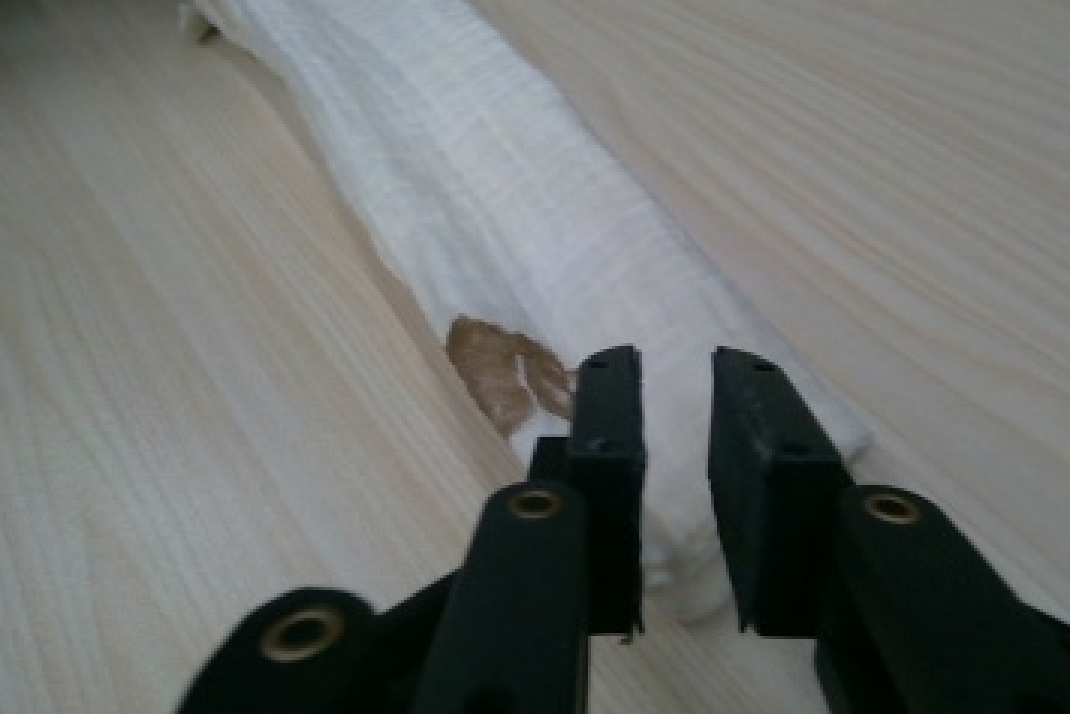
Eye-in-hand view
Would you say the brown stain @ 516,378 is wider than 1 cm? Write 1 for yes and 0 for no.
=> 1
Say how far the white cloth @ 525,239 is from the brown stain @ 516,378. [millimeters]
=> 47
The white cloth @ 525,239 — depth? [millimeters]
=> 188
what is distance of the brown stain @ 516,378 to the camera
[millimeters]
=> 162
